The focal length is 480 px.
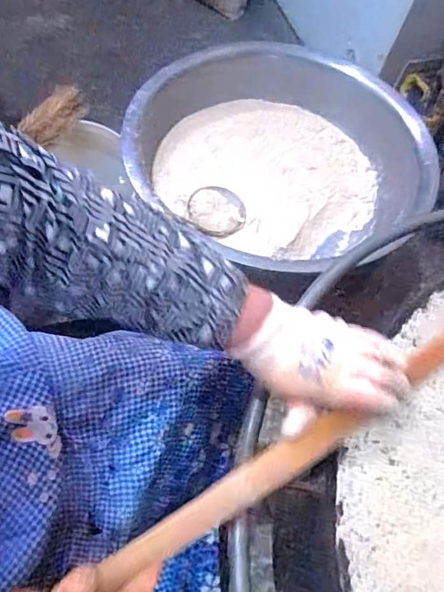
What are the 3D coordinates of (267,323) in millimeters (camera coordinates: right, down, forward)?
(38, 23, 418)

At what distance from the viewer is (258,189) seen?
0.889m

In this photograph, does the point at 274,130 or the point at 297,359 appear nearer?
the point at 297,359

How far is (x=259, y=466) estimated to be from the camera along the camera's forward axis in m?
0.426

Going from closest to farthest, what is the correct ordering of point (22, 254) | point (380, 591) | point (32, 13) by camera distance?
point (22, 254) → point (380, 591) → point (32, 13)

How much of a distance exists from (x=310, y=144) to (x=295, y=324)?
24.25 inches

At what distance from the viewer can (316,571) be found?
0.415 m

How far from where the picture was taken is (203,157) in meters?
0.910

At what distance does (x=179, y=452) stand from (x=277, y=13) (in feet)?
4.880

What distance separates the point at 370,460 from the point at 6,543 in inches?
13.24

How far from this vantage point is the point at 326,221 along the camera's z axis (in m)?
0.901

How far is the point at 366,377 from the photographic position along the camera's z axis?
0.439m

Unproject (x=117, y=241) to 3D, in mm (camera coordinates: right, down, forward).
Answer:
(-77, -40, 347)

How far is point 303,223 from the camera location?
2.836ft

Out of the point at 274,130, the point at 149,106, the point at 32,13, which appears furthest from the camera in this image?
the point at 32,13

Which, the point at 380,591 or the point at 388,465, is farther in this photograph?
the point at 388,465

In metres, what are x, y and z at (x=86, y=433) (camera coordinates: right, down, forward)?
(-0.138, 0.138, 0.484)

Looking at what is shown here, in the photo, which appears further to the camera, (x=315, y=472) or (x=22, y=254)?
(x=315, y=472)

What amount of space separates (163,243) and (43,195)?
0.336ft

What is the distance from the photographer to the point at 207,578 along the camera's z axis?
61.2cm

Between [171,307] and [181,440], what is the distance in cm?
19.0

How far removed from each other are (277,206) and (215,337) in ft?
1.720

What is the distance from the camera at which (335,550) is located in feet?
1.372
